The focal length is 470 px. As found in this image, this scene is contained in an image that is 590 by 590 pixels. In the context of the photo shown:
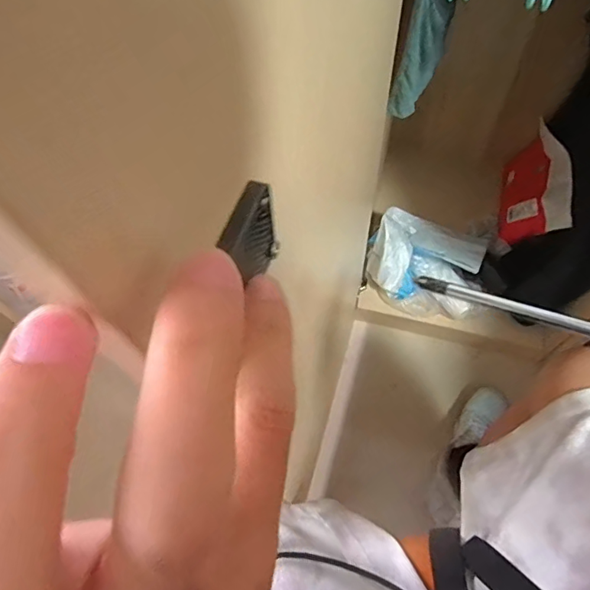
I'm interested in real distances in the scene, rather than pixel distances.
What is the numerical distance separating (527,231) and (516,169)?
204mm

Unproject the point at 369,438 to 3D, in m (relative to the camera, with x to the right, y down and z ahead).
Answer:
(0.160, 0.301, 1.054)

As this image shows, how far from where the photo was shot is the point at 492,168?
1190mm

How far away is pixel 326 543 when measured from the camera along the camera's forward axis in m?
0.533

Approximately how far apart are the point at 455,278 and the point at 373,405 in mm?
331

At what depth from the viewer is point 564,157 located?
0.990 metres

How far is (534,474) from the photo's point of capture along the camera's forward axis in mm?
527

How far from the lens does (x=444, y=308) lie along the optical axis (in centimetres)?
101.3

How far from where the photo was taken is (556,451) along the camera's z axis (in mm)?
517

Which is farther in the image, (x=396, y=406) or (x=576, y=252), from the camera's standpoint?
(x=396, y=406)

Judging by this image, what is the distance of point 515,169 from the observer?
114.0cm

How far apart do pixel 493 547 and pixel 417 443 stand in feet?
1.838

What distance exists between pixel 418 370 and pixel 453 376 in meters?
0.072

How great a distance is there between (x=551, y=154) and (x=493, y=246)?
0.786 ft

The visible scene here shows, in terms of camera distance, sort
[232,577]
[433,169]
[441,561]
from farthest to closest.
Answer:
[433,169], [441,561], [232,577]

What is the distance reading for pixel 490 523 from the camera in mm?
540

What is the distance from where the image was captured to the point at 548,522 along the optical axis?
0.487m

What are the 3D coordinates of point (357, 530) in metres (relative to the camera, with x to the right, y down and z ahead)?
(0.068, 0.256, 0.551)

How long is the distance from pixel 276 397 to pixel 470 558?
47.7 cm

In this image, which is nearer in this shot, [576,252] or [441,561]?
[441,561]

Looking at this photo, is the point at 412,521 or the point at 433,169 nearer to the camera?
the point at 412,521

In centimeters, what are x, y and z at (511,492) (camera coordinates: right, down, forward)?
(23.8, 21.4, 55.0)

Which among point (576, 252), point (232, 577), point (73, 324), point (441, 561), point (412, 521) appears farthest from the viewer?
point (412, 521)
